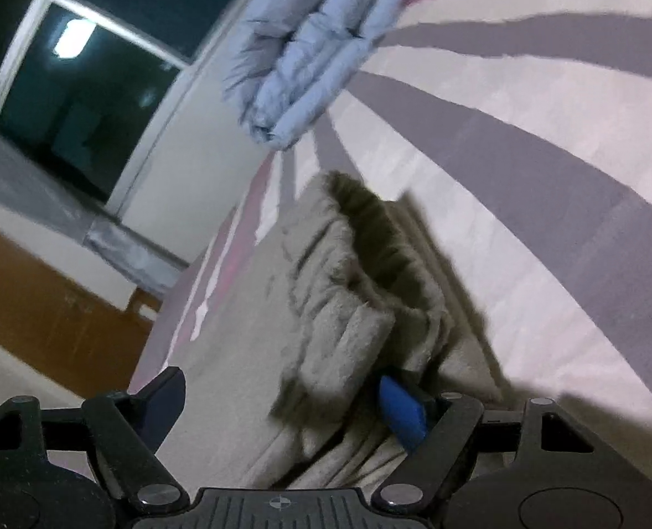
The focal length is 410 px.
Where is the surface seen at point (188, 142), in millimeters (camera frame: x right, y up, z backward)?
(-577, 528, -1639)

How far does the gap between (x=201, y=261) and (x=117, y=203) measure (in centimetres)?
83.8

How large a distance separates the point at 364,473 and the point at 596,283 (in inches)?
4.07

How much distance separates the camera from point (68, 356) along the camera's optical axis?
1.984m

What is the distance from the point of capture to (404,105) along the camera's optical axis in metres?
0.381

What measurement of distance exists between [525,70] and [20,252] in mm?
2252

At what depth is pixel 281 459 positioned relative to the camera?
131 millimetres

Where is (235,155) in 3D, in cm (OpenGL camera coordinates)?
(-37.6, 46.4, -167.4)

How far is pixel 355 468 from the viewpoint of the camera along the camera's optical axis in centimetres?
12.8

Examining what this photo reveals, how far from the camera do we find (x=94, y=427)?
71mm

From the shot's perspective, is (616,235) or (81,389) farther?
(81,389)

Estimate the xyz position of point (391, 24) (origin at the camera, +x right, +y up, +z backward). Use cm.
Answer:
(13.5, 45.6, -68.4)

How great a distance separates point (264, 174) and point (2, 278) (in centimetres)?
178.9

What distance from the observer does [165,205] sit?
1.743 metres

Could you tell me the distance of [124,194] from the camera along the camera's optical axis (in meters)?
1.725

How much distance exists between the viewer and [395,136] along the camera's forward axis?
1.180 feet

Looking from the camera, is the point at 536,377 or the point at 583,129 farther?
the point at 583,129

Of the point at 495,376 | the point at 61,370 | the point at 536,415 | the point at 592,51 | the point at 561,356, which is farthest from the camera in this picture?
the point at 61,370

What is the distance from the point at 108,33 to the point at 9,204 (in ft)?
3.026

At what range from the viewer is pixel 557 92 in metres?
0.186

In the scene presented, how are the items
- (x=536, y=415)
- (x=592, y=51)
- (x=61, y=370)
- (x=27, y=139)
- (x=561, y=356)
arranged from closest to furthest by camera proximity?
(x=536, y=415) → (x=561, y=356) → (x=592, y=51) → (x=27, y=139) → (x=61, y=370)

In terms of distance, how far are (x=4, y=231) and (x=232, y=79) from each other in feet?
5.609

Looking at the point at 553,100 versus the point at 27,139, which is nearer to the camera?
the point at 553,100
